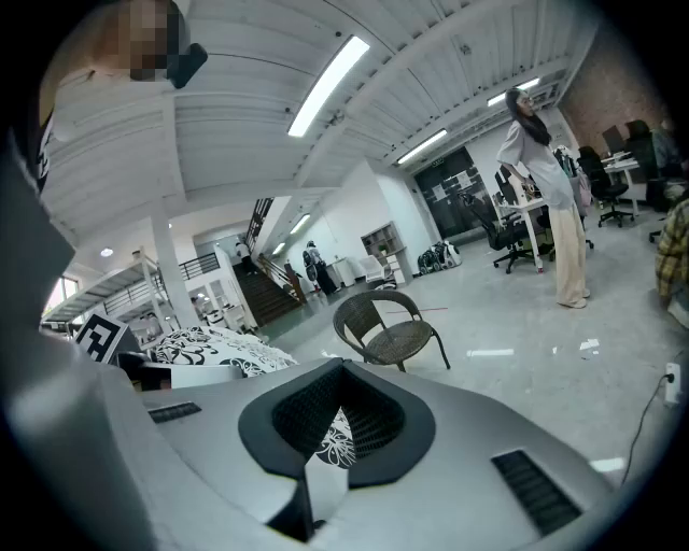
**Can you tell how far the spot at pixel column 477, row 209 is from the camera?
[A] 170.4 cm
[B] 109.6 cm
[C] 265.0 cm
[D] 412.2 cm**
A

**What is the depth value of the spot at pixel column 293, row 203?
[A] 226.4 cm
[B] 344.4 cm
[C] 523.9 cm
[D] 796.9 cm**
B

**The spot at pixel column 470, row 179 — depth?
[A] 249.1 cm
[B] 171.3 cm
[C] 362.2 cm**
C

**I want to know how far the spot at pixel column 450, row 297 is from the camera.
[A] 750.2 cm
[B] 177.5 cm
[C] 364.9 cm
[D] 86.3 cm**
B

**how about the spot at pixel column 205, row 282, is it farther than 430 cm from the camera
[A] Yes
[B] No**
A

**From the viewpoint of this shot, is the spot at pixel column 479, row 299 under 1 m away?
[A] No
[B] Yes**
A

